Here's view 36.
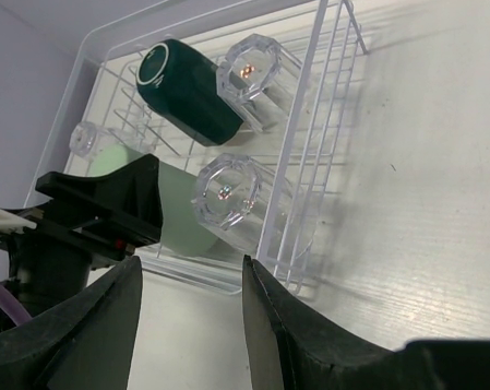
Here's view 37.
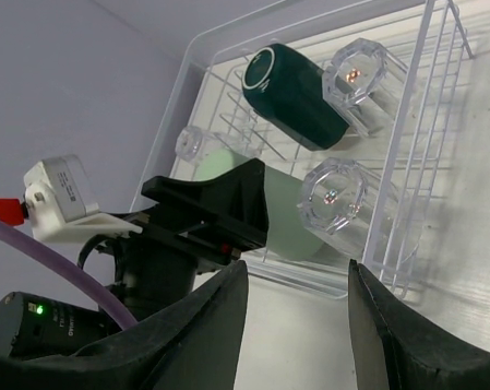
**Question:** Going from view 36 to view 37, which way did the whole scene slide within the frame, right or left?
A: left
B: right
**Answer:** B

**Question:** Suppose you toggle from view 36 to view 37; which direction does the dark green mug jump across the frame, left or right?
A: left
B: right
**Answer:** B

